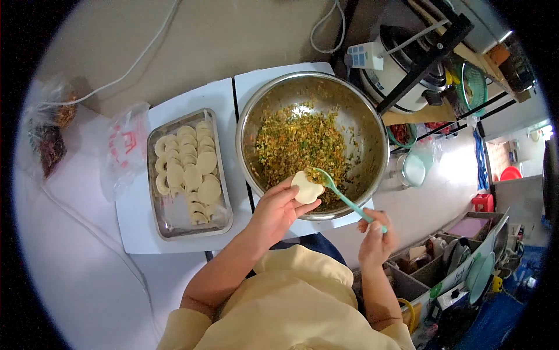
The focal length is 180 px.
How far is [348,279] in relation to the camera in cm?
37.6

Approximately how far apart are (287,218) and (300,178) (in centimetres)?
7.6

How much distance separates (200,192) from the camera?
0.453m

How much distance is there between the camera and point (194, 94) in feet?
1.623

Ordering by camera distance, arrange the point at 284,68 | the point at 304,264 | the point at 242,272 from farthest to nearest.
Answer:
the point at 284,68 > the point at 304,264 > the point at 242,272

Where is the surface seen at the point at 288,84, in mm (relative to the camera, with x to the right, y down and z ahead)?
(9, -240, 401)

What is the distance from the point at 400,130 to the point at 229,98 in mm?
901

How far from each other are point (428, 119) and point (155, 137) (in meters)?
0.931

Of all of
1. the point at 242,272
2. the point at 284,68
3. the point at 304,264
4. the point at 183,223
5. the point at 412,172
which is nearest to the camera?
the point at 242,272

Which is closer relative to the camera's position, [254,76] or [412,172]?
[254,76]

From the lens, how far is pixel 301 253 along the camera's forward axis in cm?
38.1

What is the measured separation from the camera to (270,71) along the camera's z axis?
51.7cm

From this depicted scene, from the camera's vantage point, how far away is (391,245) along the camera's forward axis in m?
1.156

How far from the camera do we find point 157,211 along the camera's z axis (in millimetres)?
438

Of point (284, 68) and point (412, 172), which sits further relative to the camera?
point (412, 172)

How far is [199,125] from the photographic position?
1.531 ft

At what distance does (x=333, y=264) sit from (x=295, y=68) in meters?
0.604

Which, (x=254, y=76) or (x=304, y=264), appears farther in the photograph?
(x=254, y=76)

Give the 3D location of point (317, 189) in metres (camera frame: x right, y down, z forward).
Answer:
(0.059, 0.016, 0.323)

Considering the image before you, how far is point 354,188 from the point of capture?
1.393 ft

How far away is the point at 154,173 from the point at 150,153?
66 millimetres

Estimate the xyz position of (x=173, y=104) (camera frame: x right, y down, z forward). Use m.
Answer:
(-0.380, -0.261, 0.487)

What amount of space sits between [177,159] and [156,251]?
12.92 inches
